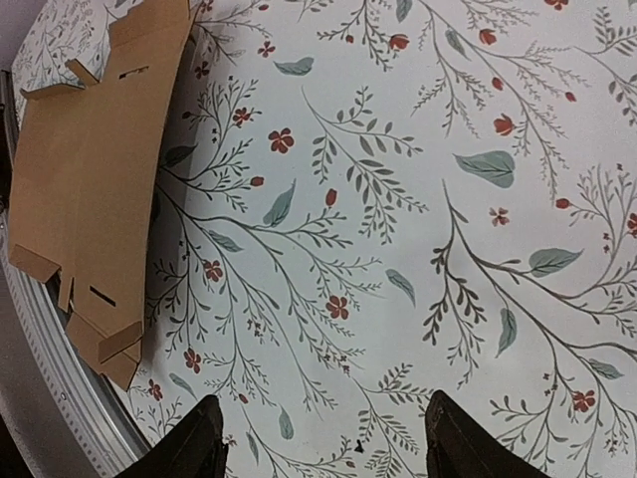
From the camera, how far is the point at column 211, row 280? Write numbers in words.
twenty-two centimetres

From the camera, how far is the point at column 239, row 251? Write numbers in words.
twenty-one centimetres

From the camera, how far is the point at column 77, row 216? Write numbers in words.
twenty-eight centimetres

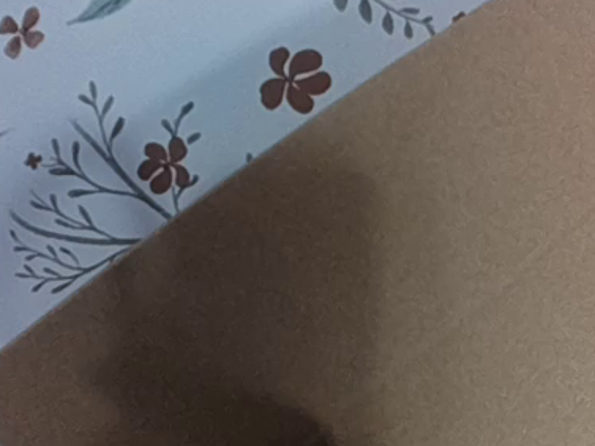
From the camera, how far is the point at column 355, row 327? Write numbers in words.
ten centimetres

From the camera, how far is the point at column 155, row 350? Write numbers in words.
nine centimetres

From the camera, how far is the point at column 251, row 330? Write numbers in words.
ten centimetres

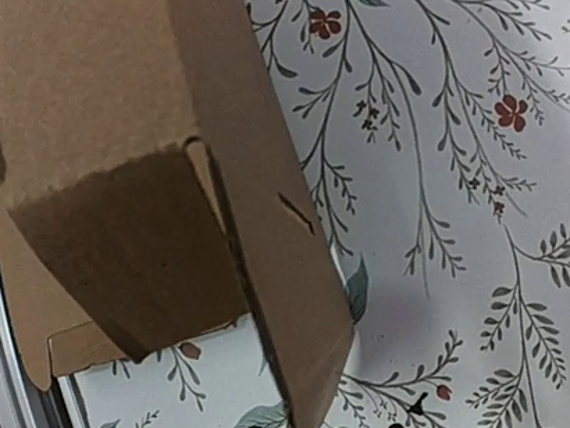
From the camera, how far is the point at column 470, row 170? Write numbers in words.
seventeen centimetres

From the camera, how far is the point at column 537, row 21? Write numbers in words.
sixteen centimetres

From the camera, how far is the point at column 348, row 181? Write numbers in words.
nineteen centimetres

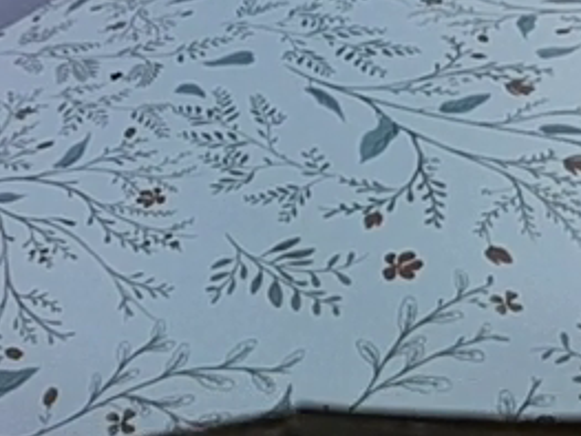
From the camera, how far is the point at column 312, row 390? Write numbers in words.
twenty-six centimetres

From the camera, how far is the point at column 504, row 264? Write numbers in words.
twenty-nine centimetres

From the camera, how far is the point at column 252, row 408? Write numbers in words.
twenty-five centimetres

